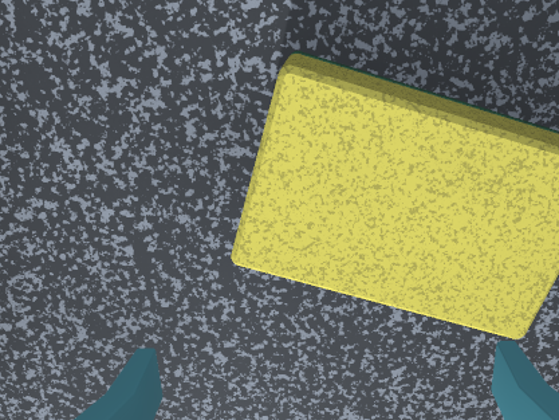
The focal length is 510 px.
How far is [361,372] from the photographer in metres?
0.23

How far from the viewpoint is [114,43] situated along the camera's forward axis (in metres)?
0.18

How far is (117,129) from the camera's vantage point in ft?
0.64

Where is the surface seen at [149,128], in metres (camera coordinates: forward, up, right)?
(0.193, 0.031, -0.048)

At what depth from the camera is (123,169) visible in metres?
0.20

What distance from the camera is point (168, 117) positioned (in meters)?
0.19

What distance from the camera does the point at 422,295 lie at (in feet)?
0.56

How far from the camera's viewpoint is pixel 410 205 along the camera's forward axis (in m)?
0.16

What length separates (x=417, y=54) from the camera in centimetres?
17.1
